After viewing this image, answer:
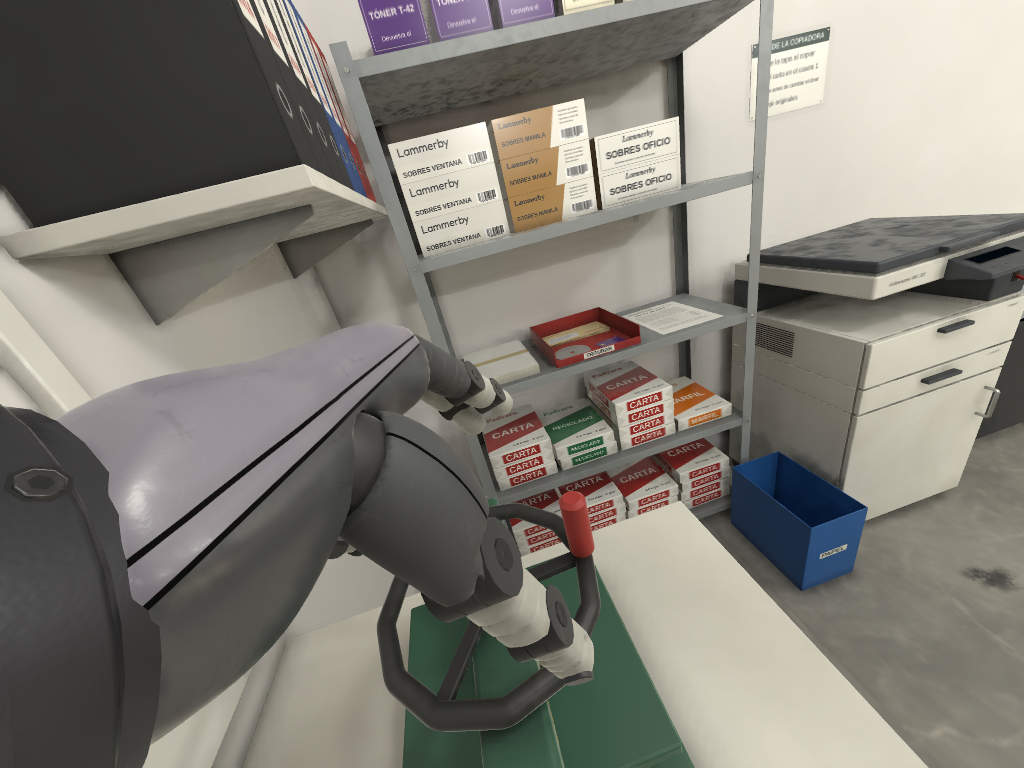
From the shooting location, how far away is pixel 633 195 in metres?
1.047

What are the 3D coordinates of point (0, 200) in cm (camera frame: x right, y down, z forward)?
(-51.6, -18.5, 36.5)

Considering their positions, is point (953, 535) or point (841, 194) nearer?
point (953, 535)

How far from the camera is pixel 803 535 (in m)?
1.137

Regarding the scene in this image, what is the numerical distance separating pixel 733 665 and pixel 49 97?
91.2 centimetres

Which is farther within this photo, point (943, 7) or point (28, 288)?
point (943, 7)

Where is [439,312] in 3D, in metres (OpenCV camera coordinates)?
(-0.264, -0.260, 1.314)

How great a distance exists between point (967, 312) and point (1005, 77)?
1244 mm

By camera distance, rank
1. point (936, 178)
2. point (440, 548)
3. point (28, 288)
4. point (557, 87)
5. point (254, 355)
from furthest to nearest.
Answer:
point (936, 178)
point (557, 87)
point (254, 355)
point (28, 288)
point (440, 548)

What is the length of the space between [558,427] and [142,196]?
3.898ft

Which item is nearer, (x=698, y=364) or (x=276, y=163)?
(x=276, y=163)

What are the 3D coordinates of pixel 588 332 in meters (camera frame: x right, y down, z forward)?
(0.274, -0.185, 1.295)

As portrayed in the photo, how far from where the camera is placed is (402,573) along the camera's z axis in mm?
80

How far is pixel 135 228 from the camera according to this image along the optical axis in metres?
0.369

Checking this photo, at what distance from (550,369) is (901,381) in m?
1.052

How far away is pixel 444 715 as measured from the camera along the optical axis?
0.234 m

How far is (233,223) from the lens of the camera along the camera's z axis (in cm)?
47.9

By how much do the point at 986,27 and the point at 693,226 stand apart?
1.269m

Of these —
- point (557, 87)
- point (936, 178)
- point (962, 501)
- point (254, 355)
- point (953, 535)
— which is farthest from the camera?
point (936, 178)

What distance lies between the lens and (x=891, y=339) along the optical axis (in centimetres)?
101.3

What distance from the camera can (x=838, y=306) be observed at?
126.5 centimetres

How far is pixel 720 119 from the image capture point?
127.0 centimetres

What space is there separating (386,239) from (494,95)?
1.770 ft
